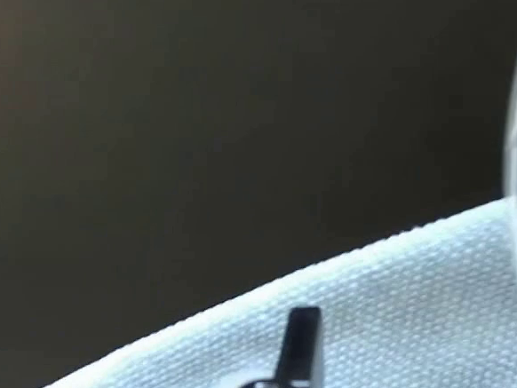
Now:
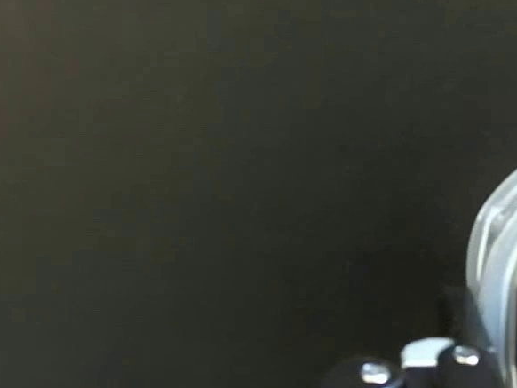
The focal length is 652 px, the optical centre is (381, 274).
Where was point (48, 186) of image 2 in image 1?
[244, 42]
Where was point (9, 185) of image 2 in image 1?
[217, 47]
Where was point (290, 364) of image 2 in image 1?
[444, 155]
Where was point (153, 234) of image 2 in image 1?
[325, 66]
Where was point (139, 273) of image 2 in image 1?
[319, 100]
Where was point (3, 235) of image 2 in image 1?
[220, 88]
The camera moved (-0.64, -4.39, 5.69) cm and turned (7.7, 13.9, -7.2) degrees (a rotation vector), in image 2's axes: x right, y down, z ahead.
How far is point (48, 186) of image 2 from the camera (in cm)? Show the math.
In image 1: (244, 42)
Lens distortion: small
With the camera's turn undone = (244, 42) rotated by (-7.7, -13.9, 7.2) degrees = (103, 97)
Parallax in y = 97 − 186 = -89 px
Pixels from centre = 97 − 274 = -177 px
Depth = (focal length × move down − pixels from centre × move ahead) ÷ parallax = (652 × (-4.39) − (-177) × 5.69) ÷ (-89) = (-2862.28 − (-1007.13)) ÷ (-89) = -1855.15 ÷ (-89) = 20.8 cm
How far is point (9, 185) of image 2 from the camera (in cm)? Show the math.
In image 1: (217, 47)
Lens distortion: small
With the camera's turn undone = (217, 47) rotated by (-7.7, -13.9, 7.2) degrees = (72, 96)
Parallax in y = 96 − 185 = -89 px
Pixels from centre = 96 − 274 = -178 px
Depth = (focal length × move down − pixels from centre × move ahead) ÷ parallax = (652 × (-4.39) − (-178) × 5.69) ÷ (-89) = (-2862.28 − (-1012.82)) ÷ (-89) = -1849.46 ÷ (-89) = 20.8 cm
